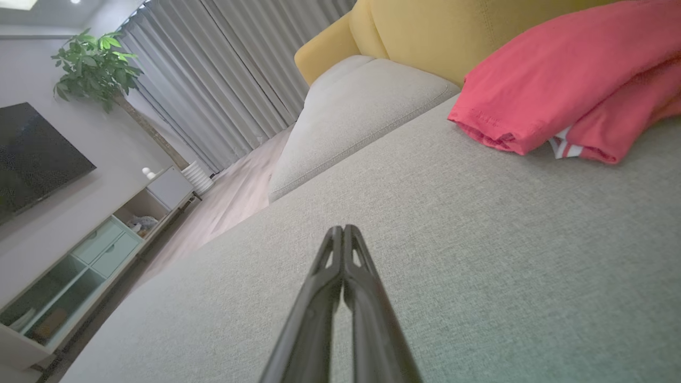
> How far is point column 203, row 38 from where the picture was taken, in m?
Estimated at 3.252 meters.
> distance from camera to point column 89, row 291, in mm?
Roughly 1750 millimeters from the viewpoint.
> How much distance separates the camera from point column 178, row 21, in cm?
Roughly 315.9 centimeters from the viewpoint.
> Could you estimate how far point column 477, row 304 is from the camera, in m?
Looks like 0.151 meters.
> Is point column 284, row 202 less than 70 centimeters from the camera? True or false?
True
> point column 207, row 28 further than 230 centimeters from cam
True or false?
True
